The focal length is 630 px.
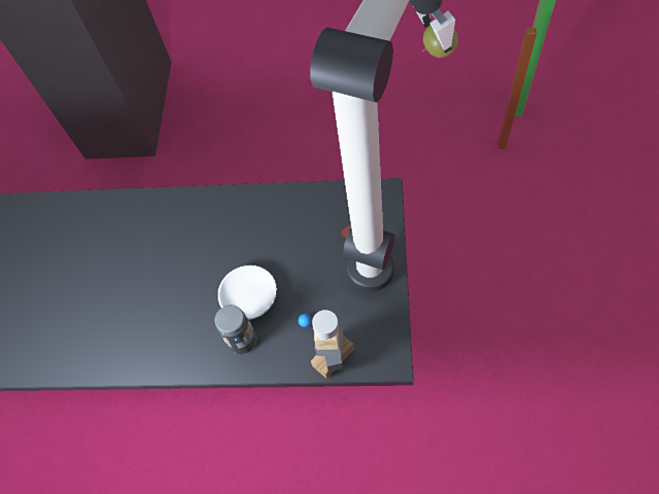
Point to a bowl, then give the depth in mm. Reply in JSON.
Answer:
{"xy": [248, 290], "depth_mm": 1534}

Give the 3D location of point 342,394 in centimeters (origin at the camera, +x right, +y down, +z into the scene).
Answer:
(4.7, 53.5, 227.3)

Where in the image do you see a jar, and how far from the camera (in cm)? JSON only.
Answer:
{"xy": [235, 329], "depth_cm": 133.7}

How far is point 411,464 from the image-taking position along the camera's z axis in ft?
7.021

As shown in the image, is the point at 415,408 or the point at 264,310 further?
the point at 415,408

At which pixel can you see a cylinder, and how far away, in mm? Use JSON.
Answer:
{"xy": [325, 324], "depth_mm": 1245}

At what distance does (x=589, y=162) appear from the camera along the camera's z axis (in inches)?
104.58

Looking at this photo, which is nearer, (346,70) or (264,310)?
(346,70)

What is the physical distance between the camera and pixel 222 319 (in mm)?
1350

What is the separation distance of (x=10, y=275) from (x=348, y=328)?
88.3cm

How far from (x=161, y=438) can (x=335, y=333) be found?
1.273 meters

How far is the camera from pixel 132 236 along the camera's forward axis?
64.59 inches

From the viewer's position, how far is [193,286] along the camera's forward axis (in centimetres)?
155.6

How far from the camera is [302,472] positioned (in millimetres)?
2156

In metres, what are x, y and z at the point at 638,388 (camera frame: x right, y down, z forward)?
(1.083, 0.495, 2.198)

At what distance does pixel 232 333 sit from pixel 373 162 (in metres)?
0.518

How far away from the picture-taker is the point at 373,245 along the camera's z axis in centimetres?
134.7

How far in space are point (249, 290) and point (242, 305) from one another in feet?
0.133

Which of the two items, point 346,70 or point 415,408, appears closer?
point 346,70

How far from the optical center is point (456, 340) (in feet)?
7.660
